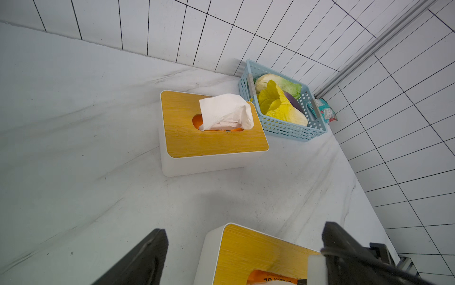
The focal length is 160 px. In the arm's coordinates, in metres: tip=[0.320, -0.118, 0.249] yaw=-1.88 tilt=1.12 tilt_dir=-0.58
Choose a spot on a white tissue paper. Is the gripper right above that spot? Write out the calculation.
White tissue paper: at (225, 110)
Going straight down, the gripper lands at: (169, 248)
Offset right in the image ≈ 0.028 m
Offset up in the image ≈ 0.180 m
Image right, in the arm's axes = (cos(yaw), sin(yaw)) = (cos(-1.88), sin(-1.88)) = (-0.304, -0.953)
Image up, in the arm's axes = (-sin(yaw), cos(yaw)) = (0.953, -0.304)
Move = offset right · image right + offset up · image up = 0.028 · (-0.304, -0.953) + 0.180 · (0.953, -0.304) = (0.163, -0.081) m
Goal = tip + move = (0.320, -0.118) + (0.163, -0.081) = (0.483, -0.199) m
Length of the move = √(0.163² + (-0.081)²) = 0.182 m
Lined up (within 0.02 m)? 0.182 ≥ 0.02, so no
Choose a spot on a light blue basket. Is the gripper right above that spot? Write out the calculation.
Light blue basket: at (278, 128)
Going straight down, the gripper lands at: (169, 248)
Offset right in the image ≈ 0.242 m
Offset up in the image ≈ 0.287 m
Image right, in the arm's axes = (cos(yaw), sin(yaw)) = (cos(-1.88), sin(-1.88)) = (-0.304, -0.953)
Image up, in the arm's axes = (-sin(yaw), cos(yaw)) = (0.953, -0.304)
Move = offset right · image right + offset up · image up = 0.242 · (-0.304, -0.953) + 0.287 · (0.953, -0.304) = (0.200, -0.318) m
Goal = tip + move = (0.320, -0.118) + (0.200, -0.318) = (0.520, -0.436) m
Length of the move = √(0.200² + (-0.318)²) = 0.376 m
Lined up (within 0.02 m)? 0.376 ≥ 0.02, so no
